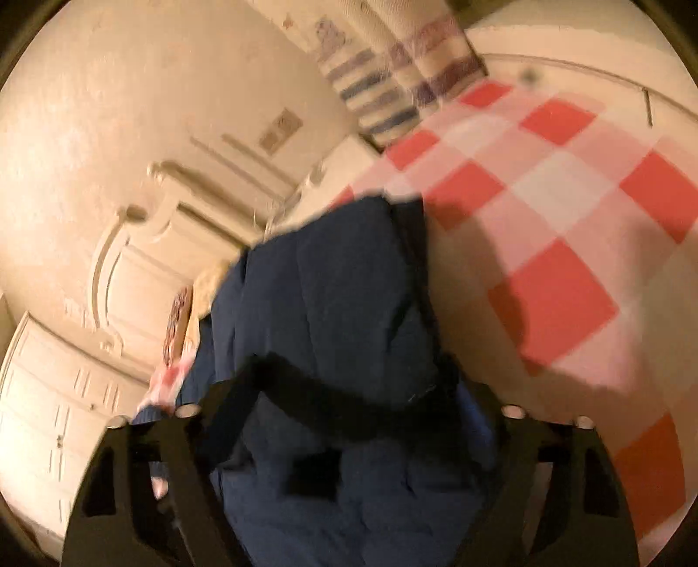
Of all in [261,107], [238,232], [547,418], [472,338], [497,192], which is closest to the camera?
[547,418]

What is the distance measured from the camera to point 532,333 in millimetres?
105

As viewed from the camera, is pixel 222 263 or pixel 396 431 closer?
pixel 396 431

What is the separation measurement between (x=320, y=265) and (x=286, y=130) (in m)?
0.917

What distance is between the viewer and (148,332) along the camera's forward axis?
1326 millimetres

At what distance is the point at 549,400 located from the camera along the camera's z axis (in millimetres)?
85

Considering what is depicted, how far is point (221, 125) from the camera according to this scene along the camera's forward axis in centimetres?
76.5

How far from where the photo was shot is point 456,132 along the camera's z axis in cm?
21.5

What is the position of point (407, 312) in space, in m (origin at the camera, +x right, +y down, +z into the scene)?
(0.025, 0.010, 0.113)

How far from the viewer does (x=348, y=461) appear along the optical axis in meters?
0.107

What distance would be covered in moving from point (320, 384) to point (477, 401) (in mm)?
69

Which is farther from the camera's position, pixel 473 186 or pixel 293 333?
pixel 473 186

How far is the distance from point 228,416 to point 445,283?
13.6cm

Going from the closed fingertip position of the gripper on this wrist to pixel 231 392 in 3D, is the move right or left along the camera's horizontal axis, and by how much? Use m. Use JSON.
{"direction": "left", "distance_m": 0.044}

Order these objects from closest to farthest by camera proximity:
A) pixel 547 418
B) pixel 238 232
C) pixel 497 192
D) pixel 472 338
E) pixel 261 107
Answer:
pixel 547 418, pixel 472 338, pixel 497 192, pixel 261 107, pixel 238 232

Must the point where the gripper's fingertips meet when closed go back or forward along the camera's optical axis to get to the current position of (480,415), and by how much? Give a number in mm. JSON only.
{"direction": "back", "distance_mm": 59}

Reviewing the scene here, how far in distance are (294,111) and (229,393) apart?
3.231 feet

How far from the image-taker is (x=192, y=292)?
1.058 m

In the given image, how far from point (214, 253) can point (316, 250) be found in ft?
3.612

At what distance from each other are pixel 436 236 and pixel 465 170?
2.62 inches

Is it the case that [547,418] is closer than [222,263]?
Yes

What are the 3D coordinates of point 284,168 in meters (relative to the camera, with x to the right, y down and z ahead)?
(-0.246, -0.460, 0.932)

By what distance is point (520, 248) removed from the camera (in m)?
0.128

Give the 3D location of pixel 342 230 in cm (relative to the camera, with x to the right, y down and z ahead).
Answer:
(-0.4, -3.3, 14.9)

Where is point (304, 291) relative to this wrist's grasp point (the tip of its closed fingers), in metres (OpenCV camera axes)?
(-0.025, -0.035, 0.012)

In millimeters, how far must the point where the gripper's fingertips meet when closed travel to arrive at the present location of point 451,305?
66

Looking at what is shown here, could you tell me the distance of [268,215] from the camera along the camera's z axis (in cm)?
105.4
